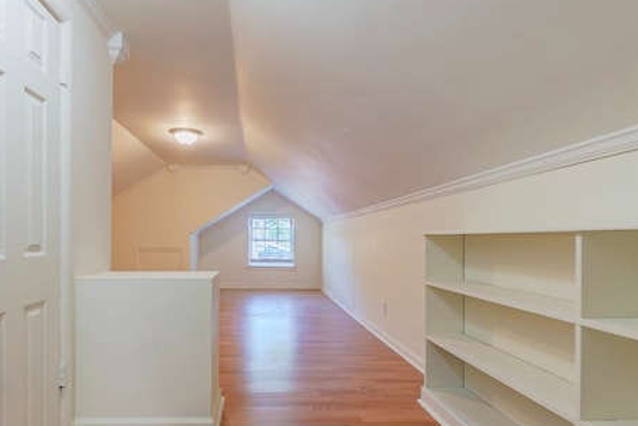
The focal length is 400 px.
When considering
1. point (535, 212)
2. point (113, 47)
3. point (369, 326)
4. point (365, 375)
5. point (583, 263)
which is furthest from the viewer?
point (369, 326)

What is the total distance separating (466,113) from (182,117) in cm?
281

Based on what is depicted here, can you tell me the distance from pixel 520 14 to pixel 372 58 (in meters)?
0.69

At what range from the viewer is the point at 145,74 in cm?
278

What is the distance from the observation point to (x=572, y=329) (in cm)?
163

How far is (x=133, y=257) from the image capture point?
5.96m

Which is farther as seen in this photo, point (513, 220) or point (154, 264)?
point (154, 264)

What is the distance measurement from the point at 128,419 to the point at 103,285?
63 centimetres

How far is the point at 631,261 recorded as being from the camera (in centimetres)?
130

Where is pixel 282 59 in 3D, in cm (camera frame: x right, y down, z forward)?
(-22, -85, 229)

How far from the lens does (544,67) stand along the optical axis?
1.33m

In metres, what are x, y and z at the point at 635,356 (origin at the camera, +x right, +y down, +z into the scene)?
(0.93, 0.43, 1.28)

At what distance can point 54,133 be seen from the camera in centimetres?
157

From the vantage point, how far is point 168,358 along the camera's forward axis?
69.4 inches

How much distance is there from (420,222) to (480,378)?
3.84ft

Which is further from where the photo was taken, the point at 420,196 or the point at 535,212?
the point at 420,196

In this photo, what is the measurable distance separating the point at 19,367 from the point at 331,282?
17.7 feet

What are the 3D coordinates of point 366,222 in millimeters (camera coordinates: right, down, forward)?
(496, 111, 4464)

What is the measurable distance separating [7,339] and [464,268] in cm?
217

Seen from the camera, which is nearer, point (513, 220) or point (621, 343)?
point (621, 343)

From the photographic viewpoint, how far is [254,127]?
390cm

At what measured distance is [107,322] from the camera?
5.69ft

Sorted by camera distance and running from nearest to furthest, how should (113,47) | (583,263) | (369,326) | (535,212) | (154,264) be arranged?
(583,263) → (535,212) → (113,47) → (369,326) → (154,264)
